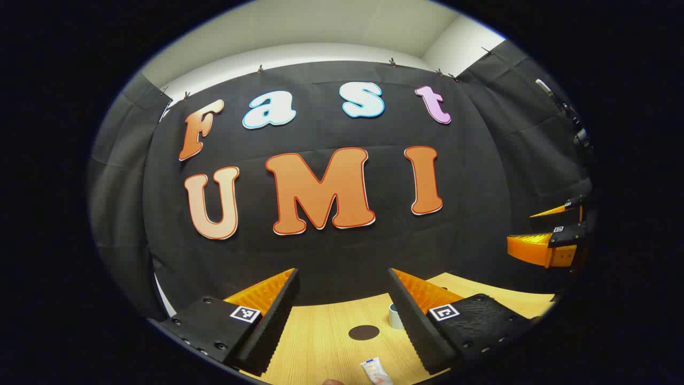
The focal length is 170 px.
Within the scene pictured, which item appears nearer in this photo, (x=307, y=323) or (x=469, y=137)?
(x=307, y=323)

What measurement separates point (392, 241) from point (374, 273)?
158 millimetres

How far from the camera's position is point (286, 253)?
1.843 ft

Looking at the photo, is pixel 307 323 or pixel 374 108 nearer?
pixel 307 323

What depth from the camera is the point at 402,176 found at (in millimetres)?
623

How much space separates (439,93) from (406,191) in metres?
0.687

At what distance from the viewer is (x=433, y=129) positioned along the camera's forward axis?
64.8 centimetres

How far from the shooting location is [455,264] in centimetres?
64.0

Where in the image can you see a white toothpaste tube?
(377,371)

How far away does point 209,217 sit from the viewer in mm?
537

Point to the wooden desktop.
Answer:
(315,342)

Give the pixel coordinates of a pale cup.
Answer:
(394, 316)

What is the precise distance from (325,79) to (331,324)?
112.8 centimetres

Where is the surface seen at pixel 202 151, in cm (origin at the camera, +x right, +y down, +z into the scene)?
(-61.5, -22.5, 54.4)

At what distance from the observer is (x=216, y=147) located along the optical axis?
552mm

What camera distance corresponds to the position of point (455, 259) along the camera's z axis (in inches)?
25.12

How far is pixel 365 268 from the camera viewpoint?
590 millimetres

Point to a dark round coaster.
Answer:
[364, 332]

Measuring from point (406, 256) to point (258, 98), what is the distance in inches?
39.06

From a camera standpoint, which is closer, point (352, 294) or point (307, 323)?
point (307, 323)

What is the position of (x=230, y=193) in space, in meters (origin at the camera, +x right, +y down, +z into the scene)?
(-0.418, -0.009, 0.548)
